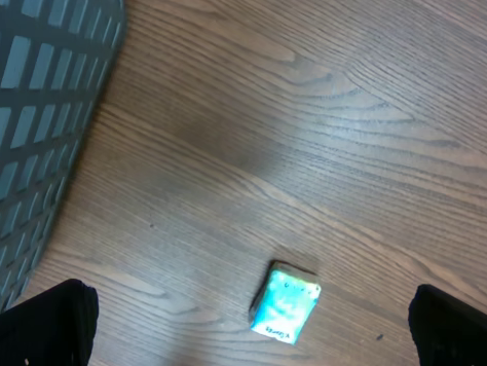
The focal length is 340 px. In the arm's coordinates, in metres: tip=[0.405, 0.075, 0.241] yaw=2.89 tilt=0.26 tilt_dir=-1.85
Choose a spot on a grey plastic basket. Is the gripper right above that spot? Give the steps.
Grey plastic basket: at (19, 51)
Where the gripper would land: (248, 167)
Offset right in the image ≈ -0.111 m
Offset up in the image ≈ 0.081 m
Image right, in the arm's axes = (cos(yaw), sin(yaw)) = (cos(2.89), sin(2.89)) = (-0.969, 0.249)
Image up, in the arm's axes = (-sin(yaw), cos(yaw)) = (-0.249, -0.969)
Move = offset right × image right + offset up × image up = -0.111 × (-0.969, 0.249) + 0.081 × (-0.249, -0.969) = (0.087, -0.106) m
New position = tip + move = (0.405, 0.075) + (0.087, -0.106) = (0.492, -0.031) m
Length of the move = √(0.087² + (-0.106)²) = 0.137 m
Lined up (within 0.02 m)? 0.137 ≥ 0.02, so no
